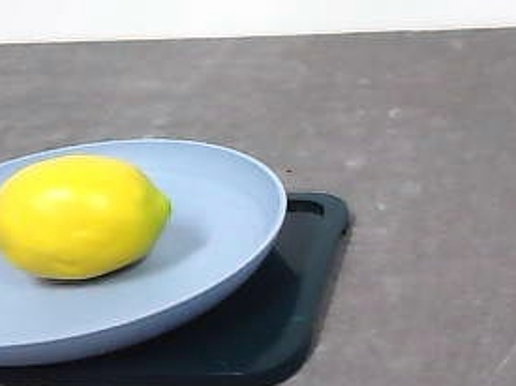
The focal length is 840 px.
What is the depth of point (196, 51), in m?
0.751
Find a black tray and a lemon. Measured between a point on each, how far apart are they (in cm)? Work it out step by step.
Black tray: at (246, 345), depth ≈ 35.9 cm
Lemon: at (75, 216), depth ≈ 37.2 cm
Difference in the image plane ≈ 9.5 cm
Depth difference = 37.2 − 35.9 = 1.3 cm
Total distance = √(difference in the image plane² + depth difference²) = √(9.5² + 1.3²) = 9.6 cm
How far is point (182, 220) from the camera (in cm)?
44.8
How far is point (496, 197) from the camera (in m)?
0.472
